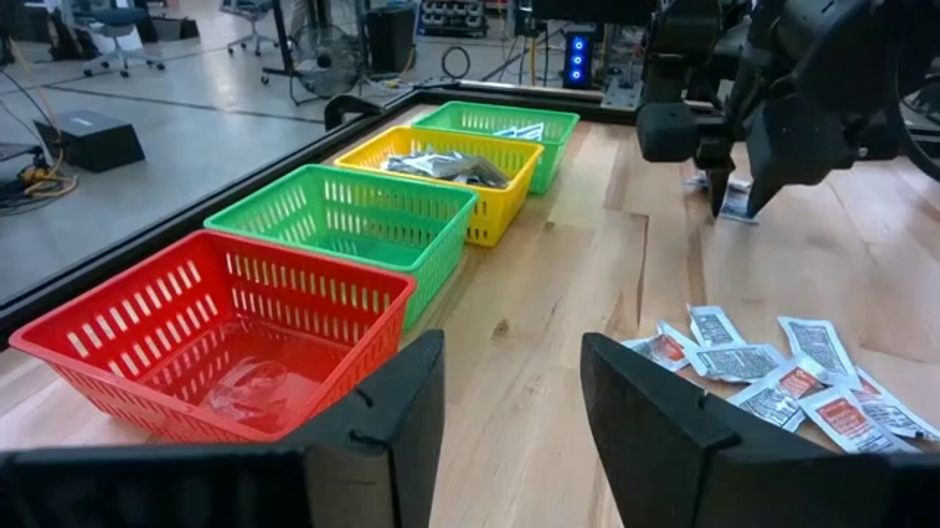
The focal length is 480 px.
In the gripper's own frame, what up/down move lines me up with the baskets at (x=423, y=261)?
down: 0.041 meters

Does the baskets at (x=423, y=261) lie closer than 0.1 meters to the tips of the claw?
no

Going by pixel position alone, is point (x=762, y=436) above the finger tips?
no

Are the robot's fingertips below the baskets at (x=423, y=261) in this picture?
yes

